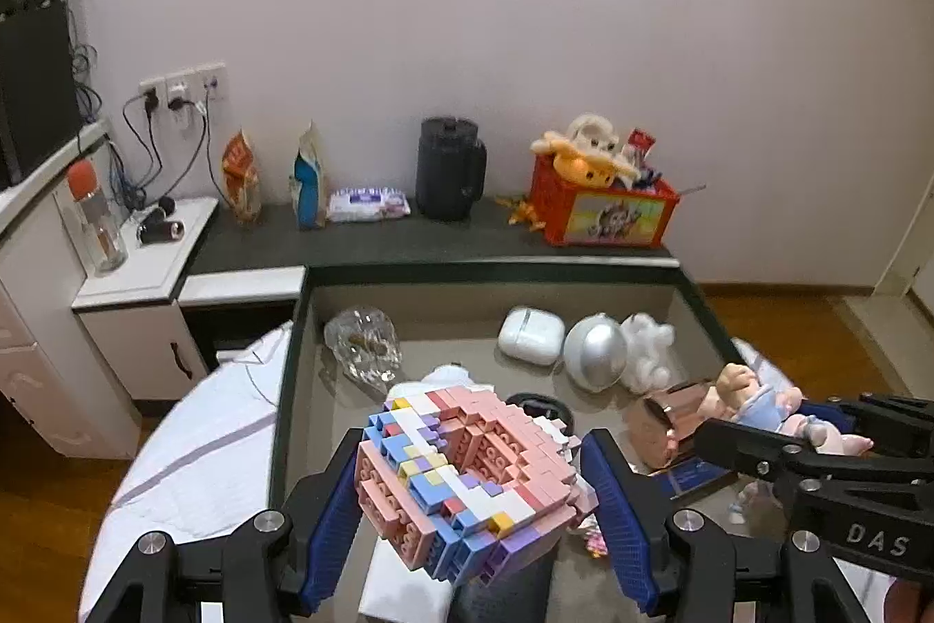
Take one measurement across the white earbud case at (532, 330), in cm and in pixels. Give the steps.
True span ≈ 3.9 cm
Edge pixels: (524, 363), (539, 309)
Span in the image = sqrt((539 - 524)^2 + (363 - 309)^2) = 56 px
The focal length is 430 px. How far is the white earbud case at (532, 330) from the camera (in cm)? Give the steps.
Distance = focal length * true span / span in the image = 430 * 3.9 / 56 = 29.9 cm
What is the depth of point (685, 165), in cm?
113.7
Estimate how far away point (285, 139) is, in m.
0.883
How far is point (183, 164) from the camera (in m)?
0.835
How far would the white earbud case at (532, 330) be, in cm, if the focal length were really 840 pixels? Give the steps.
Distance = focal length * true span / span in the image = 840 * 3.9 / 56 = 58.5 cm
